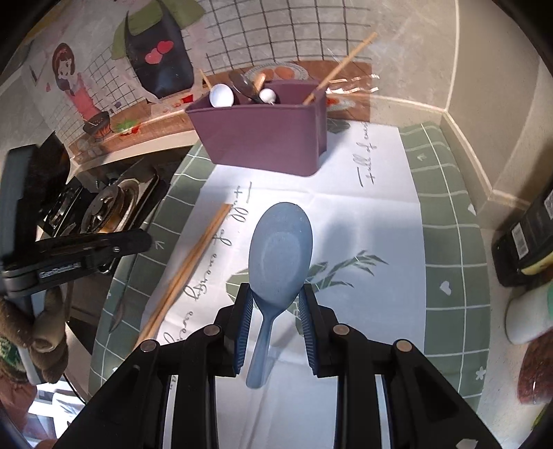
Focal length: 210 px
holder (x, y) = <263, 138>
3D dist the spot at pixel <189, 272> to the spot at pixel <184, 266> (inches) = 0.4
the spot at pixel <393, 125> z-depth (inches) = 11.8
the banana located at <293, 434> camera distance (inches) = not in frame
